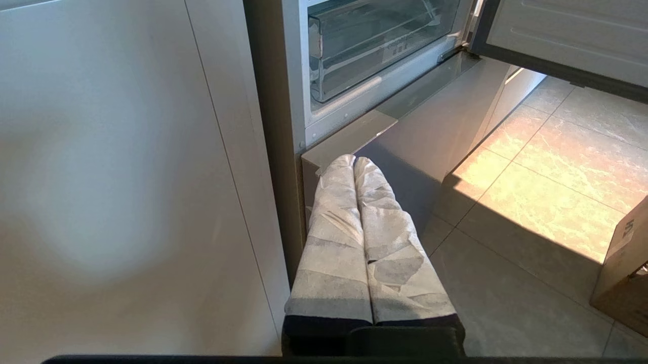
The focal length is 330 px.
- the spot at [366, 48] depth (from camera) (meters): 0.59
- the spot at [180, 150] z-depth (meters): 0.38
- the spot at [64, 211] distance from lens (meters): 0.32
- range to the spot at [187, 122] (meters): 0.37
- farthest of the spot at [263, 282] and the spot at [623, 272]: spot at [623, 272]
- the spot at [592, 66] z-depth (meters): 0.65
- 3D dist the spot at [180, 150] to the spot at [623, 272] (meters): 1.39
